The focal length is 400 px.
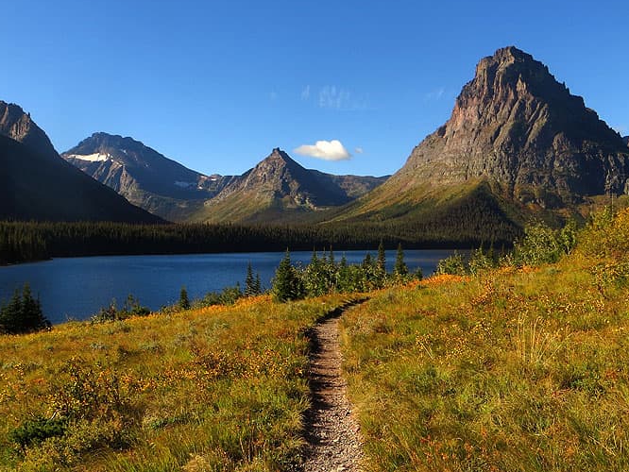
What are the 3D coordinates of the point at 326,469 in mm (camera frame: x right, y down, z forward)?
(179, 3709, 6346)

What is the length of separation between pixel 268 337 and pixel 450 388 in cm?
827

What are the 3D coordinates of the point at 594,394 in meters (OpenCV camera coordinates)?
(5.02, 2.86, 7.48)

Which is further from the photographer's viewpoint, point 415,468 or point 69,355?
point 69,355

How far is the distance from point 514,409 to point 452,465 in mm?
2245

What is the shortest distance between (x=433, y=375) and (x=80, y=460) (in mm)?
7439

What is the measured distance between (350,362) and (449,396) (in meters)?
4.31

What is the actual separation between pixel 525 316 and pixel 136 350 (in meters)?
14.7

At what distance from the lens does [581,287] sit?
50.9 feet

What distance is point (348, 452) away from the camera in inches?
273

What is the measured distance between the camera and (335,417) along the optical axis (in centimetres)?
864

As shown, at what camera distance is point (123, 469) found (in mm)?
5880

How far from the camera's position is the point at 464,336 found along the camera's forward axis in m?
11.9

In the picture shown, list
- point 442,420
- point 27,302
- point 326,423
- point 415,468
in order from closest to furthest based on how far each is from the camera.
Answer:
1. point 415,468
2. point 442,420
3. point 326,423
4. point 27,302

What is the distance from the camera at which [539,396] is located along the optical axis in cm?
738

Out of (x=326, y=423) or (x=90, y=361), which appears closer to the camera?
(x=326, y=423)

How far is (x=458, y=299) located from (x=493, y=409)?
1053cm

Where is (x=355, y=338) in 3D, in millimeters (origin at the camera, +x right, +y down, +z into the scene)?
(1468, 3747, 14660)

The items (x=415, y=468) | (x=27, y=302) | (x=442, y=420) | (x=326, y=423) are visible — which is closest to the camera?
(x=415, y=468)

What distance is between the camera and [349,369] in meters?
11.8

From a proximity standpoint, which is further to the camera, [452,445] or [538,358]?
[538,358]

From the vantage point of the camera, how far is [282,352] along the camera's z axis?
13.1 meters

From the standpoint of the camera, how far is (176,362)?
13218 mm
